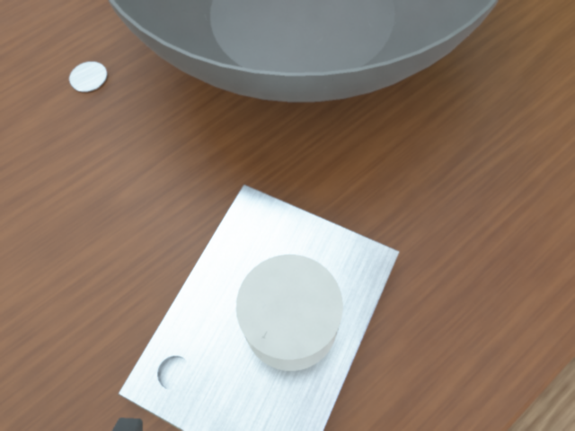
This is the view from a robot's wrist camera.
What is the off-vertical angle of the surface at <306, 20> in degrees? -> 90
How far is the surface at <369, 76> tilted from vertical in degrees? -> 7
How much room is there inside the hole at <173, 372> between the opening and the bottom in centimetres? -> 0.4
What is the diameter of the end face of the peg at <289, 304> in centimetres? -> 3.5
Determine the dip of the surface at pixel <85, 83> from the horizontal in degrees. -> 0
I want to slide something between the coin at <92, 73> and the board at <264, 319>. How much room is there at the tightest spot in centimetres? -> 9.3
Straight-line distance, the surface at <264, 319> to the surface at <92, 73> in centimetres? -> 16.0
